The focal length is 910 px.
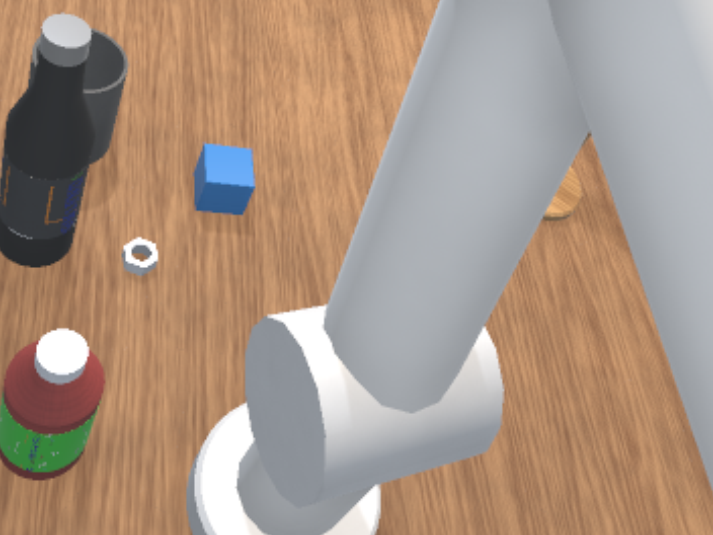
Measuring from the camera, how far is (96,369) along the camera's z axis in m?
0.588

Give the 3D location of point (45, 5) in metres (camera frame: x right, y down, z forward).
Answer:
(-0.306, -0.257, 0.875)

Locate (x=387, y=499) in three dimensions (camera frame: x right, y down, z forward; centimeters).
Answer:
(2.4, 17.8, 72.5)

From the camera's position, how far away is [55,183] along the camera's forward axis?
2.096ft

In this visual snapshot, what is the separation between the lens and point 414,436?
1.650 feet

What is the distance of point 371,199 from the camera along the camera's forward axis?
43.6cm

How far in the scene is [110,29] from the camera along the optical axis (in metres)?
0.888

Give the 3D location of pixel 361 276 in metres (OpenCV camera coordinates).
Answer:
(0.002, 0.004, 0.451)

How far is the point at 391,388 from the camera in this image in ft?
1.571

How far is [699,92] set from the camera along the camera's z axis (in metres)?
0.275

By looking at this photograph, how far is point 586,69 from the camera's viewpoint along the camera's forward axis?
1.001 ft

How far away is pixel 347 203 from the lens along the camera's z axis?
87.4 centimetres
